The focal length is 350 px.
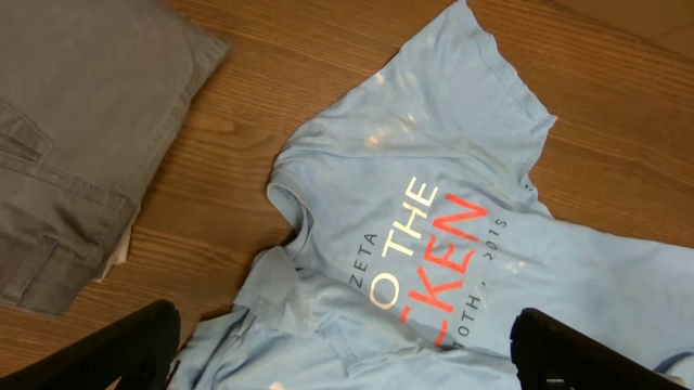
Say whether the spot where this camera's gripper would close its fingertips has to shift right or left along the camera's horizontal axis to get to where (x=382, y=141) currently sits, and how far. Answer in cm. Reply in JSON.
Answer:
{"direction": "right", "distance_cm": 3.7}

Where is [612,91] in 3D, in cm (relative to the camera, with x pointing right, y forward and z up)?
(32.9, 43.5, 13.1)

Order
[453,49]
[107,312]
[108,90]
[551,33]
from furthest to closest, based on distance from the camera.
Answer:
1. [551,33]
2. [453,49]
3. [107,312]
4. [108,90]

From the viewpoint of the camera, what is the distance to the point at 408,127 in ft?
1.250

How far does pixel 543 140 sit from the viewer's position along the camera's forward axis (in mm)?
412

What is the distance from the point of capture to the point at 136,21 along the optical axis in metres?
0.269

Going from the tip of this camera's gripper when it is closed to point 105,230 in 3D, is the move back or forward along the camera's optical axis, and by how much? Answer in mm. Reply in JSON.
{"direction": "forward", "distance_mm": 168}

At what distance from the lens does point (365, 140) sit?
37.2 cm

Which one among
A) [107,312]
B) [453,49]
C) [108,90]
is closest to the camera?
[108,90]

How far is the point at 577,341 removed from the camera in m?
0.072

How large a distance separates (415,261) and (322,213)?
0.376ft

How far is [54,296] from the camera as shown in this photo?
243mm

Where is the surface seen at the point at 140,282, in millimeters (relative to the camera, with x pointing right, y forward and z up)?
(-197, 330, -81)

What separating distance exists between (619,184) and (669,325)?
0.203 metres

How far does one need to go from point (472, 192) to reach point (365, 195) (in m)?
0.122

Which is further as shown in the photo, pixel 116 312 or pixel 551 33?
pixel 551 33

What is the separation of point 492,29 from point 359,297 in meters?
0.337

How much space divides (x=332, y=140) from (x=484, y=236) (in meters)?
0.204

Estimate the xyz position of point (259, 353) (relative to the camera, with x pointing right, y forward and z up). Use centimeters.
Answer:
(-8.9, 34.9, -15.7)

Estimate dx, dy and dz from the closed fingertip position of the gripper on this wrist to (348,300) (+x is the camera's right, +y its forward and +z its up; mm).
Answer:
(1, 260, -72)

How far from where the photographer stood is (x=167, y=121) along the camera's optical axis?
271 millimetres

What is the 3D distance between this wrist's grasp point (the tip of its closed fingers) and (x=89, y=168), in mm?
258

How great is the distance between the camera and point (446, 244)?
39.1cm

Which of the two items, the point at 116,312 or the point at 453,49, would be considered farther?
the point at 453,49

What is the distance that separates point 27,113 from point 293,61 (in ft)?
0.726

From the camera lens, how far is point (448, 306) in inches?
15.41
